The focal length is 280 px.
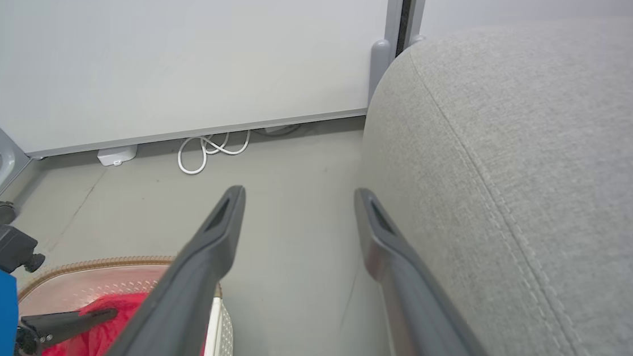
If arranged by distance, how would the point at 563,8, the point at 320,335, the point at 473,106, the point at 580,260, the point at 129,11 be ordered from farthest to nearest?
the point at 563,8 → the point at 129,11 → the point at 320,335 → the point at 473,106 → the point at 580,260

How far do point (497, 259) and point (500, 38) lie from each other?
243mm

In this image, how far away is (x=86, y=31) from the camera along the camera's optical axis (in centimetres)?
50.0

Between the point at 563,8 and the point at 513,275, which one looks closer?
the point at 513,275

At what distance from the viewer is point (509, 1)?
0.556 meters

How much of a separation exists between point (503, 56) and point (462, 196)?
0.158 meters

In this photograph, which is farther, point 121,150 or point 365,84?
point 121,150

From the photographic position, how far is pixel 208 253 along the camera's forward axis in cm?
7.4

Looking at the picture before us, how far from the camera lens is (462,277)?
0.167 metres

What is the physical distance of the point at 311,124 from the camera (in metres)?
0.806

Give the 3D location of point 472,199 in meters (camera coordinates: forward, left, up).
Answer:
(0.179, -0.099, -0.014)

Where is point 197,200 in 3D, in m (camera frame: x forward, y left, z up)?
(0.628, 0.277, -0.052)

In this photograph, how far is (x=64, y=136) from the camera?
0.655 meters

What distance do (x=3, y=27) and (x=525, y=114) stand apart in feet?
2.747

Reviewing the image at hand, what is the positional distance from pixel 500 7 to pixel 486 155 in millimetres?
564

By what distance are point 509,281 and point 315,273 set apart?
15.16 inches

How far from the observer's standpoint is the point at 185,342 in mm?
59

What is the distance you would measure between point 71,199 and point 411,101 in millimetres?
822

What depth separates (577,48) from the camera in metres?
0.241

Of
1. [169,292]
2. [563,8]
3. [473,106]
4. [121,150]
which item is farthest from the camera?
[121,150]

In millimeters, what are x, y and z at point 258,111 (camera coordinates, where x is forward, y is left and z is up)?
(675, 144, 165)

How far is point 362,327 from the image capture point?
16.87 inches

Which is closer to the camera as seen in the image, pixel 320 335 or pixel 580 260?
pixel 580 260
